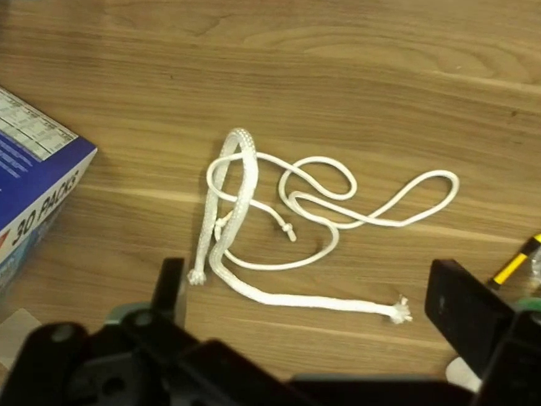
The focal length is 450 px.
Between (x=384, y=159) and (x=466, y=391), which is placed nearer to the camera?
(x=466, y=391)

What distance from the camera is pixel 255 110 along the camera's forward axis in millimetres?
487

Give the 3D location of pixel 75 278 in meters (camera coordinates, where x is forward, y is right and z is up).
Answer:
(0.547, -0.246, -0.095)

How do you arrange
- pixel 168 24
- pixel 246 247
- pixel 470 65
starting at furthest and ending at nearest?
pixel 246 247
pixel 470 65
pixel 168 24

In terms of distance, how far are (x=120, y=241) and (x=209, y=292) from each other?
129 mm

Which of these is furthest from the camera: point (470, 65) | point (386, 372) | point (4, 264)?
point (386, 372)

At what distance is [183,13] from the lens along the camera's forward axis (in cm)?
44.6

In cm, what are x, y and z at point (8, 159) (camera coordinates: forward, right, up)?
(35.1, -21.4, 3.6)

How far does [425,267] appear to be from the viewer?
22.46 inches

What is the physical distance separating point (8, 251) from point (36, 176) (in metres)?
0.066

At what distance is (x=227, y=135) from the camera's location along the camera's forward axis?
49.0 centimetres

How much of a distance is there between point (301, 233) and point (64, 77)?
315 mm

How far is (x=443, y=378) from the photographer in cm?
63.4

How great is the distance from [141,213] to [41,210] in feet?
0.506

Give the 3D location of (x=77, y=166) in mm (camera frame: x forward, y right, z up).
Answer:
(427, -189, 36)

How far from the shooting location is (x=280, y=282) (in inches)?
22.37

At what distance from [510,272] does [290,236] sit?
26.2cm

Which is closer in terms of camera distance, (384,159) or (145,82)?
(145,82)

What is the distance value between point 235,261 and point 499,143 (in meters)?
0.318

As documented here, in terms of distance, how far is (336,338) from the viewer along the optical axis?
60.4cm

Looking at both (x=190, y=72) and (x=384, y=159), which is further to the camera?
(x=384, y=159)

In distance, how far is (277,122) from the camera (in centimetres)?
49.4

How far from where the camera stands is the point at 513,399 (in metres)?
0.084
